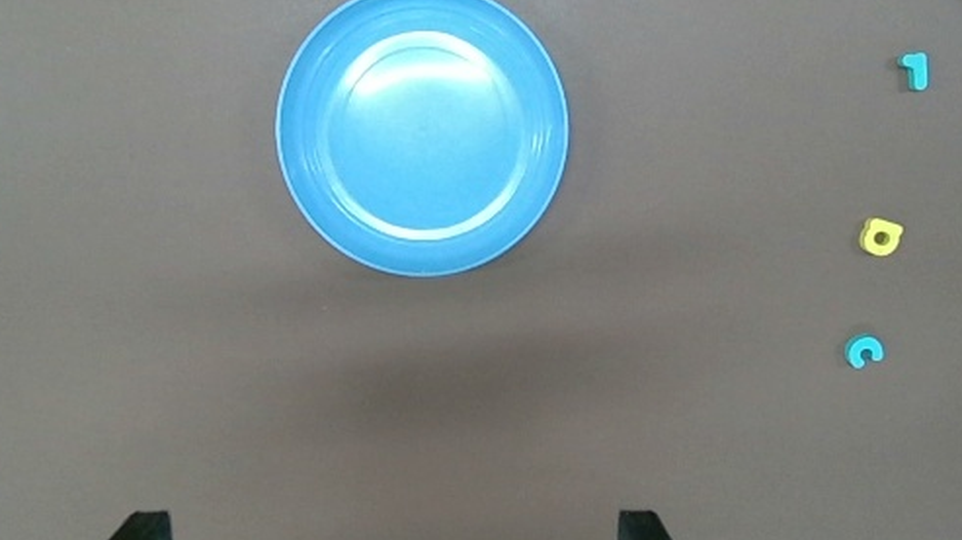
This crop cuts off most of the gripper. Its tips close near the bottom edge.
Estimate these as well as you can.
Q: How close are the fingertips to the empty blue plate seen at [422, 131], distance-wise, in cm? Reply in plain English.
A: 39.2 centimeters in a straight line.
